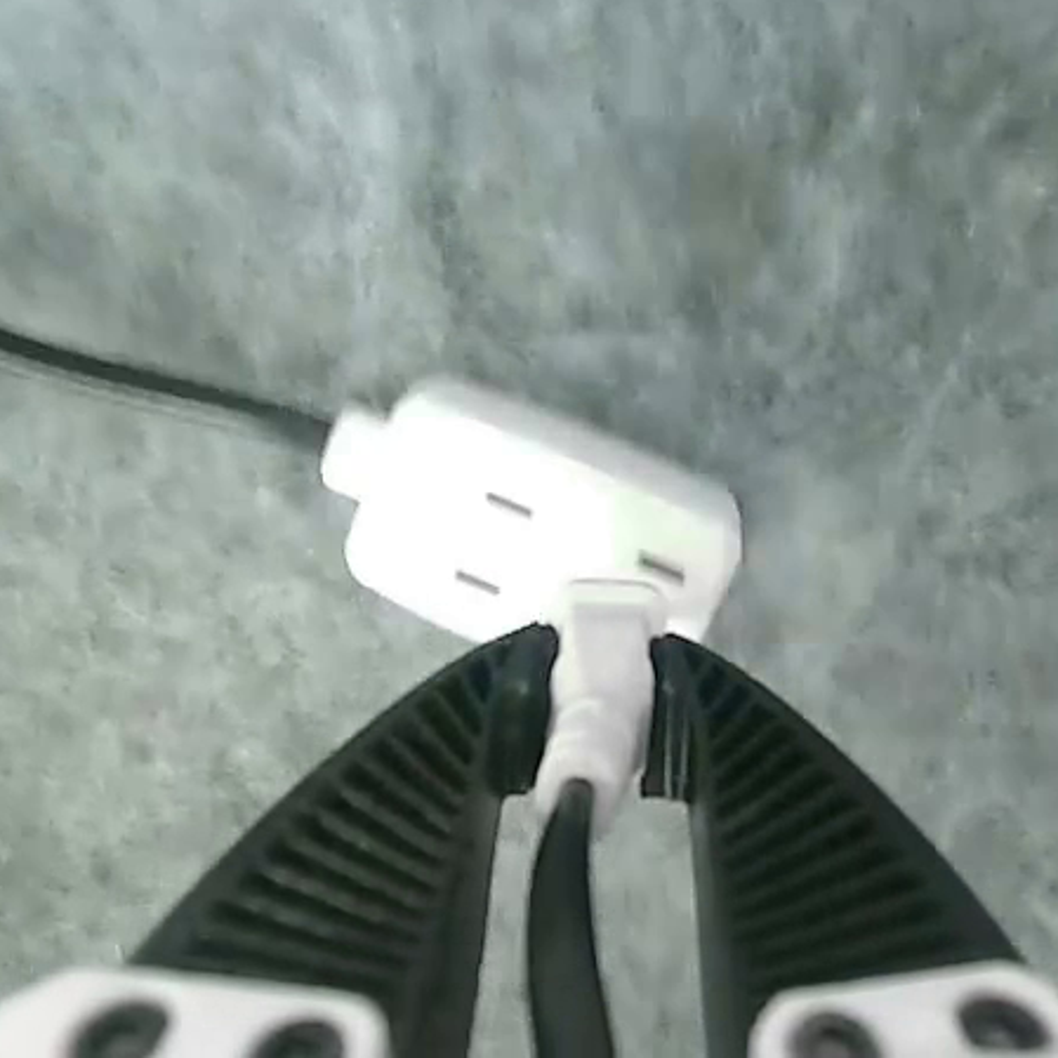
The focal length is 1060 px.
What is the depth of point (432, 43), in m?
0.140
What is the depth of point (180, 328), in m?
0.154
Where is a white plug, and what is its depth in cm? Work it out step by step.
Pixel: (498, 503)
Edges: (324, 458), (719, 601)
Span in the image = sqrt((719 - 324)**2 + (601 - 458)**2) = 420 px
Real span ~ 6.1 cm
Distance = focal length * real span / span in the image = 1060 * 6.1 / 420 = 15.4 cm
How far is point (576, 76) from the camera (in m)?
0.140
